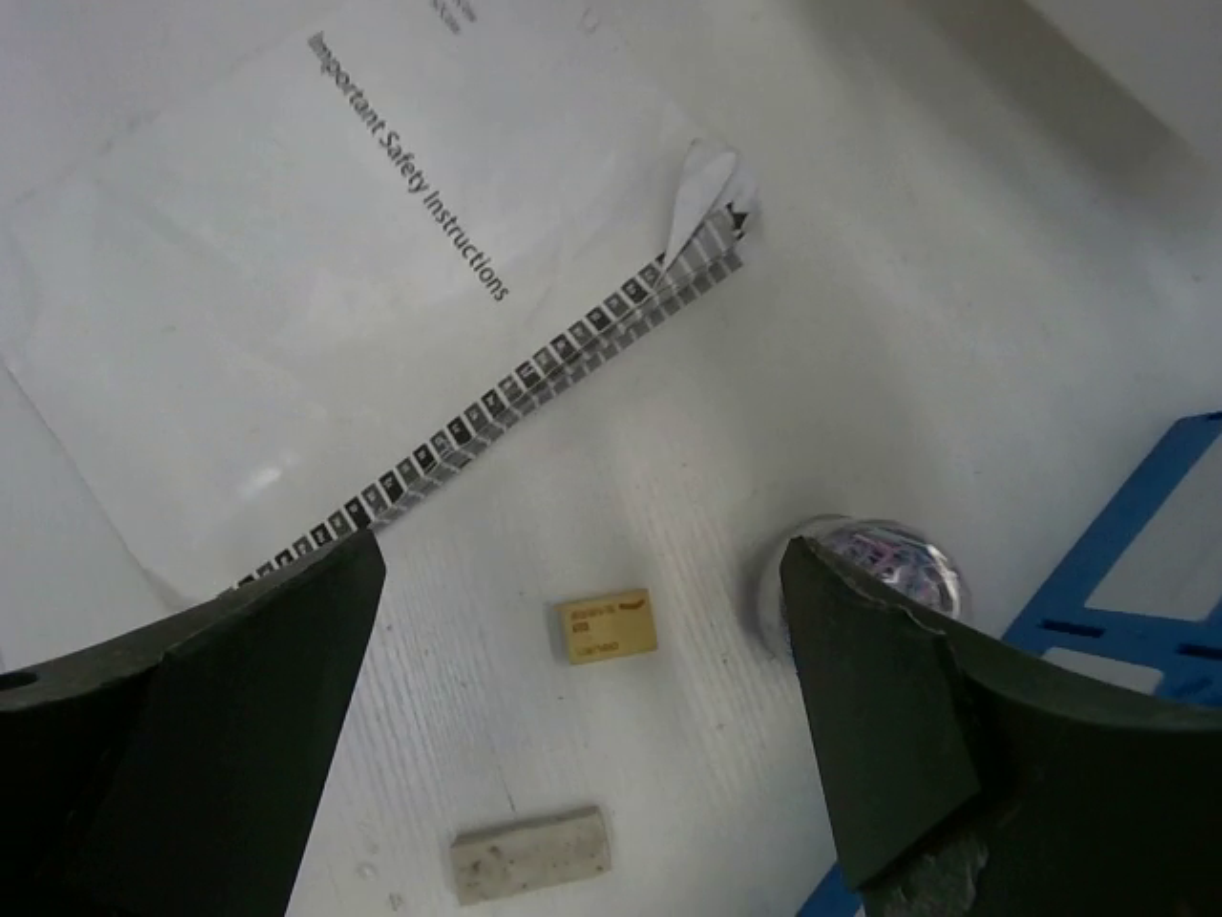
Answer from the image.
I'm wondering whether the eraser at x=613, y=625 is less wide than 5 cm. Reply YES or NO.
YES

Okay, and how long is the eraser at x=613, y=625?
3.1 cm

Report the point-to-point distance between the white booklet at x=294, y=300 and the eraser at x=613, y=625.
16.8 cm

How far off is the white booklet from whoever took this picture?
27.7 cm

